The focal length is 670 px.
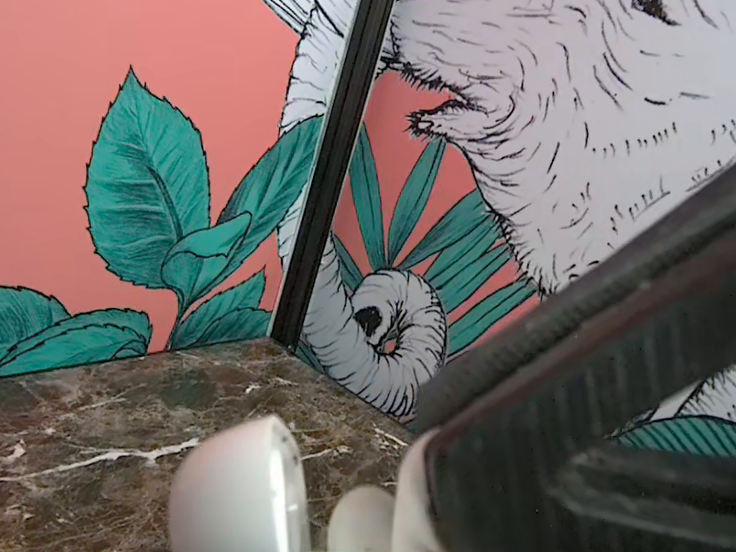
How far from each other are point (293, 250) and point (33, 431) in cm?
42.7

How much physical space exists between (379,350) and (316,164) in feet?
0.787

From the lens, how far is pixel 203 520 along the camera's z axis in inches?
3.27

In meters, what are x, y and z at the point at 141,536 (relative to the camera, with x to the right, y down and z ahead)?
(-0.156, 0.168, 0.466)

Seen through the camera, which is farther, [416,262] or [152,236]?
[416,262]

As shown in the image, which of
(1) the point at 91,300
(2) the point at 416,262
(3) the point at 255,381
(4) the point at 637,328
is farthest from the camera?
(2) the point at 416,262

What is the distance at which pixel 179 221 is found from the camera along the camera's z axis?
29.22 inches

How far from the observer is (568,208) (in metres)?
0.719

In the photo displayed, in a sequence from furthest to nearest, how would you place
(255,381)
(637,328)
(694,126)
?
1. (255,381)
2. (694,126)
3. (637,328)

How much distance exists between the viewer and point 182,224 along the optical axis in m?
0.747

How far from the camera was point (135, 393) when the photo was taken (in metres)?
0.634

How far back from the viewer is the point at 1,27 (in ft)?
1.767

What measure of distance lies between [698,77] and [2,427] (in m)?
0.675

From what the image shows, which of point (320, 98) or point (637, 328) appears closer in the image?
point (637, 328)

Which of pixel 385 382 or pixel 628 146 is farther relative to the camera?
pixel 385 382

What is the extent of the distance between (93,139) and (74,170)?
0.032 m

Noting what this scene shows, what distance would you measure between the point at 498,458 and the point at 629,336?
2.0 cm

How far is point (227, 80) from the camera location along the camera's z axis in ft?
2.380

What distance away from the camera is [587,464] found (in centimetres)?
9.3

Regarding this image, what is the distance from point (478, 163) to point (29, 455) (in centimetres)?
52.9

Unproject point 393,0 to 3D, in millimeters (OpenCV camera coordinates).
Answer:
(31, -320, 838)

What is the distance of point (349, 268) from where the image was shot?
892 millimetres

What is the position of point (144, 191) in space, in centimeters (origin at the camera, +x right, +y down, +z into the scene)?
(-22.8, -8.1, 69.2)
